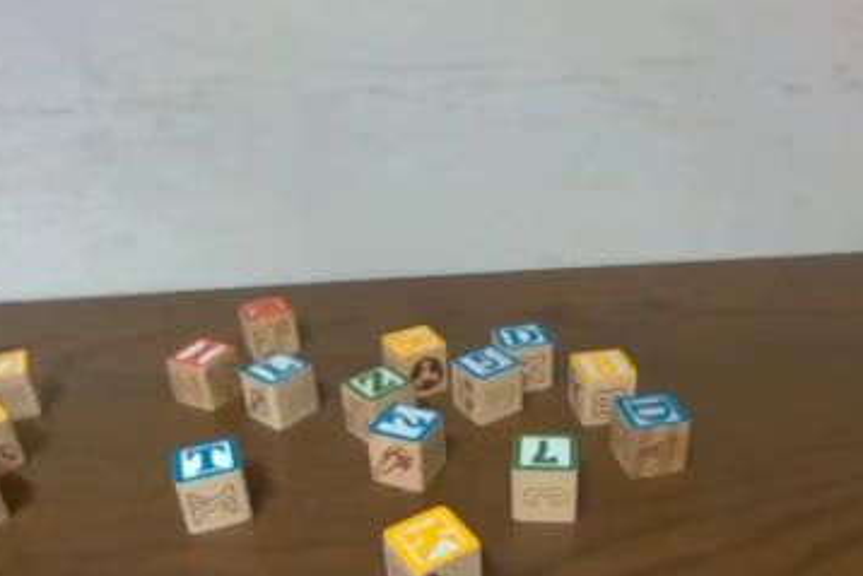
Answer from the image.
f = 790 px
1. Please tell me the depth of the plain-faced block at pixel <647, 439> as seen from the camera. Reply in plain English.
In this image, the depth of the plain-faced block at pixel <647, 439> is roughly 383 mm.
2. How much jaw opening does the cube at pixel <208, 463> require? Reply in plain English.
The breadth of the cube at pixel <208, 463> is about 30 mm.
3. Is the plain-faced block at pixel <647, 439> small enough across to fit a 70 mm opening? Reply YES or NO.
YES
